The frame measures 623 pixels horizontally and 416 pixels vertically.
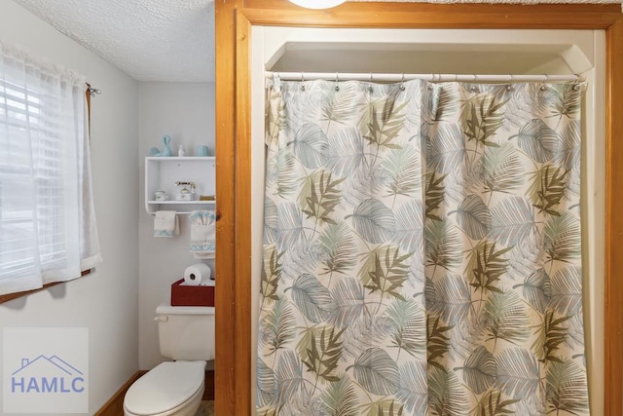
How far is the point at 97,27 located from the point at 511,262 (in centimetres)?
231

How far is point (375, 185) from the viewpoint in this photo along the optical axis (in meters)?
1.45

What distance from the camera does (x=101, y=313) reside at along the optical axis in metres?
2.16

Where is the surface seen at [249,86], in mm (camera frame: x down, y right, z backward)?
(-506, -257, -1392)

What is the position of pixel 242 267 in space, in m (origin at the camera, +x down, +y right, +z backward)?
(0.25, -0.29, -1.40)

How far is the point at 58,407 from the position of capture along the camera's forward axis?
5.89 ft

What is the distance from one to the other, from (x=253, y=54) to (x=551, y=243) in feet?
4.97

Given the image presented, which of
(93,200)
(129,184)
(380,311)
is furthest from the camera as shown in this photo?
(129,184)

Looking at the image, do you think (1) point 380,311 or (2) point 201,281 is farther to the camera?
(2) point 201,281

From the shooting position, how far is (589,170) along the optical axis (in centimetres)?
145

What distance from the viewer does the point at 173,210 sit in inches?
99.4

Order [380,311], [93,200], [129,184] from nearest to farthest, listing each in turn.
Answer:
[380,311] < [93,200] < [129,184]

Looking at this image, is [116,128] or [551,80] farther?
[116,128]

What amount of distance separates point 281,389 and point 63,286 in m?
1.35

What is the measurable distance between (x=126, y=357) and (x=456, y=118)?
266 centimetres

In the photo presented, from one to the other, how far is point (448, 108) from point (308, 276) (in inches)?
36.8

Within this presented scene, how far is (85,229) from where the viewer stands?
1887mm

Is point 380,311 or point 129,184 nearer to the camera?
point 380,311

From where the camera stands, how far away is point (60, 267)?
1.72 m

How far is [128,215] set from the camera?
96.7 inches

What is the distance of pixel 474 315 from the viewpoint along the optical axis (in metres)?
1.44

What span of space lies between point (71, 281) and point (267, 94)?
5.00 feet

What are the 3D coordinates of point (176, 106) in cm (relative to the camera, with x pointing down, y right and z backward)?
(-78, -104, -259)
